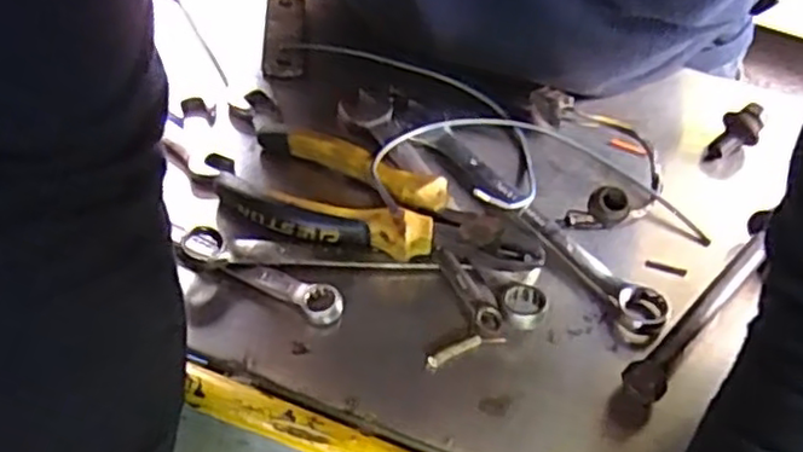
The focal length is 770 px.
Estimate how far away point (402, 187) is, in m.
0.35
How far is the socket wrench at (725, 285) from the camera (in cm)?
36.7
